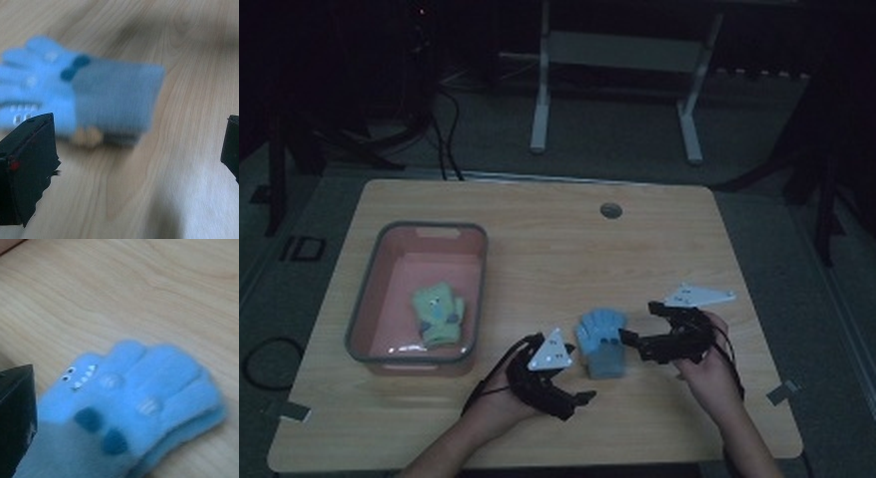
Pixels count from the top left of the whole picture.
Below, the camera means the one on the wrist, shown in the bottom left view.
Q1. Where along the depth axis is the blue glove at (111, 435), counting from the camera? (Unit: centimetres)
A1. approximately 15.2 cm

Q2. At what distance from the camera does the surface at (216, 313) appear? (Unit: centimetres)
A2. approximately 22.4 cm

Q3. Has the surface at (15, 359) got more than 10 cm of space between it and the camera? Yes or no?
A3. yes

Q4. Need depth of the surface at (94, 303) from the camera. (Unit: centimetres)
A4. approximately 25.0 cm

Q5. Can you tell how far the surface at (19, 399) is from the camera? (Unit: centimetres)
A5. approximately 8.6 cm

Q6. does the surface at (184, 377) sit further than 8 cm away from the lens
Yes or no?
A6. yes

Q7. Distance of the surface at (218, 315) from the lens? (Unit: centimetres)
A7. approximately 22.2 cm

